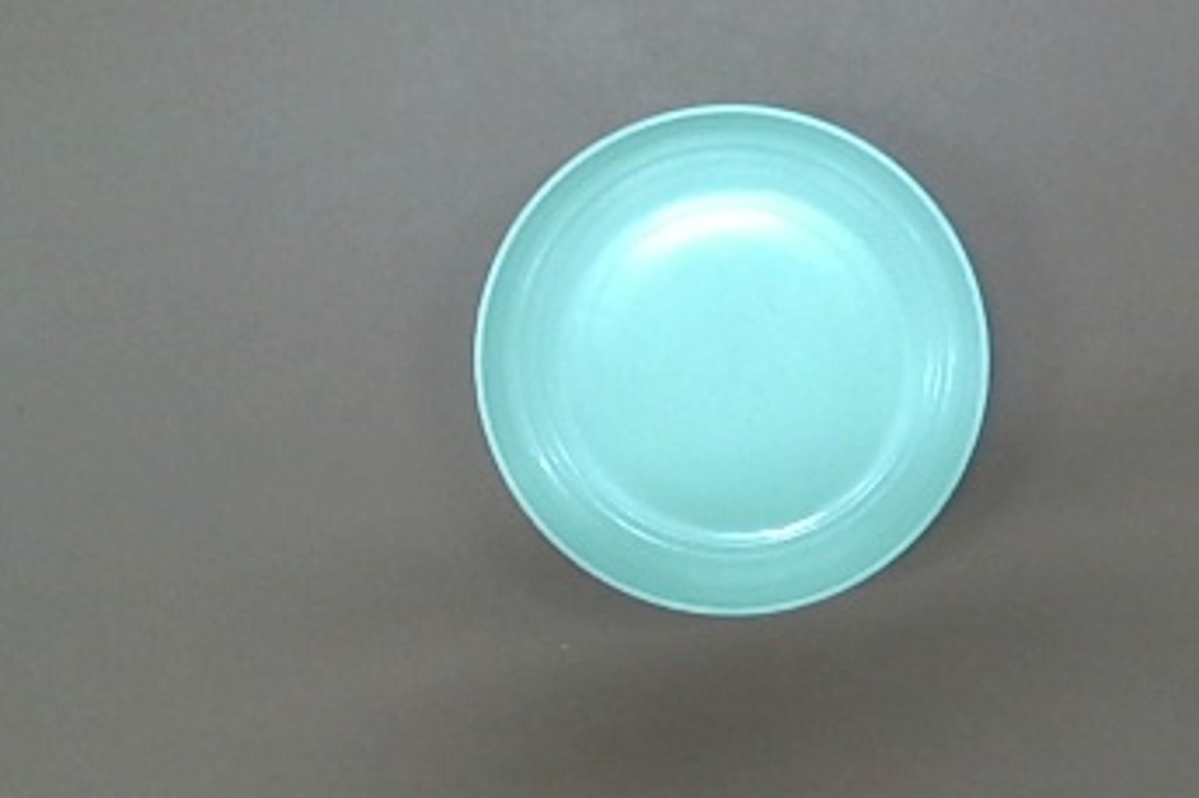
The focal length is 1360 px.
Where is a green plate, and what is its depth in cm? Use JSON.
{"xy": [733, 357], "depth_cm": 53.8}
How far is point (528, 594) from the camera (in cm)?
55.6
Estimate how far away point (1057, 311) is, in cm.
54.0
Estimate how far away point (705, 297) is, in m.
0.534
